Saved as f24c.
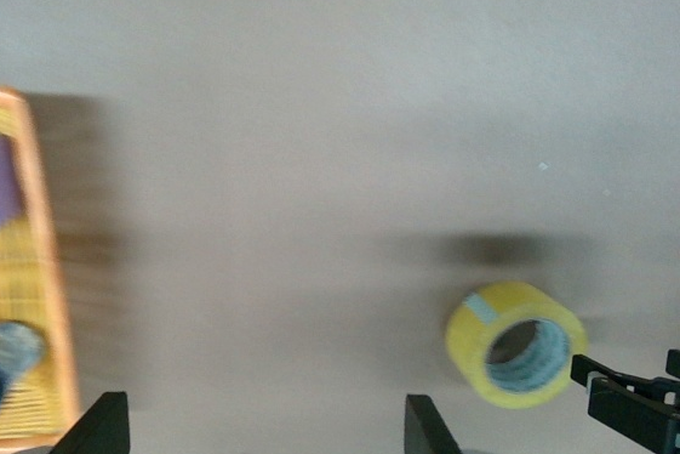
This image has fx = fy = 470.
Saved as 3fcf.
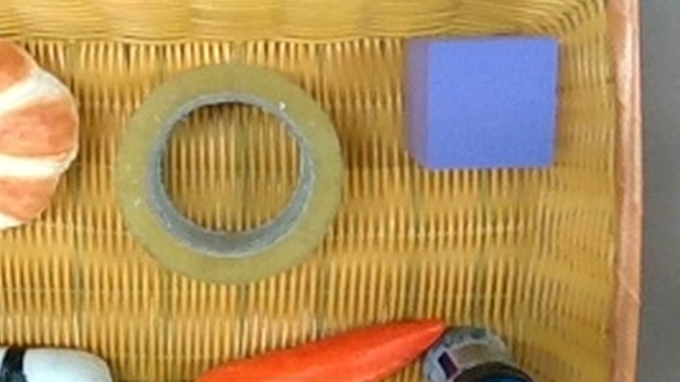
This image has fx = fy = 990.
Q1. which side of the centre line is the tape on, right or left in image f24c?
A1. Right.

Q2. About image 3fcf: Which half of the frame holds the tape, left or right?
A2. Left.

